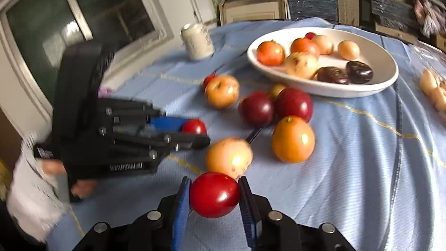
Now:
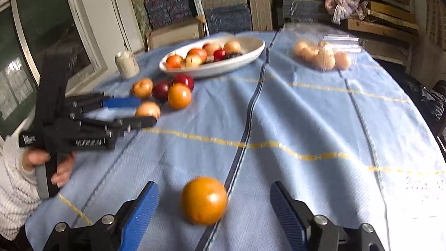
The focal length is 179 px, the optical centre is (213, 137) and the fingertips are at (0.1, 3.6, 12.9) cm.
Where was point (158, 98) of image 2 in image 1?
[249, 122]
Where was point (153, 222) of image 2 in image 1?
out of view
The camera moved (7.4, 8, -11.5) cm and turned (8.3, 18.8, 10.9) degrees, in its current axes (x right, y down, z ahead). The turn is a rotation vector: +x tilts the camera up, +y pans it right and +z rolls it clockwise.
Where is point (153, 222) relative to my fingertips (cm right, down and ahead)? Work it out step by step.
In image 1: out of view, so can't triangulate
Depth ≈ 14.4 cm
Right of the camera ≈ -5.5 cm
Down from the camera ≈ 7.7 cm
Offset = (right, down, depth) - fingertips = (-5.5, 7.7, 14.4) - (0.1, 3.6, 12.9) = (-5.6, 4.1, 1.5) cm
Between the fingers? no
